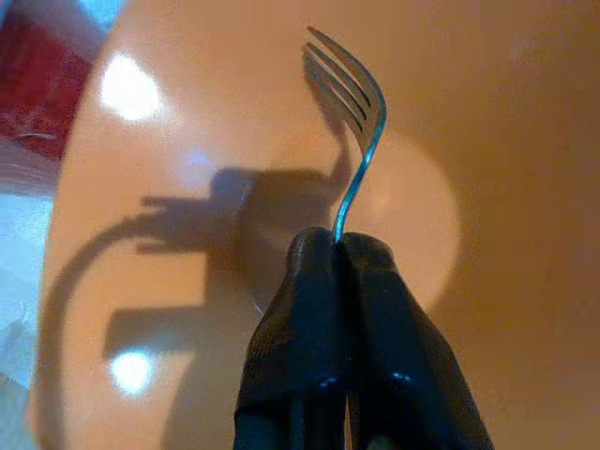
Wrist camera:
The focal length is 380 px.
<question>Compute the depth of the spot at pixel 319,183 in camera coordinates.</question>
<answer>The camera is 16.3 centimetres from the spot at pixel 319,183.</answer>
<question>the camera and the spot at pixel 240,392 less than 5 centimetres apart? (Y/N)</question>
<answer>N</answer>
<question>From the camera's point of view, is the spot at pixel 464,389 more than 3 centimetres away? (Y/N)</question>
<answer>Y</answer>
<question>Depth ordering question: the spot at pixel 109,315 in front of the spot at pixel 303,125 relative to the camera? (Y/N)</question>
<answer>Y</answer>
<question>Could you estimate how far the spot at pixel 160,186 is from the camera?</question>
<answer>Somewhere near 14.7 centimetres.</answer>
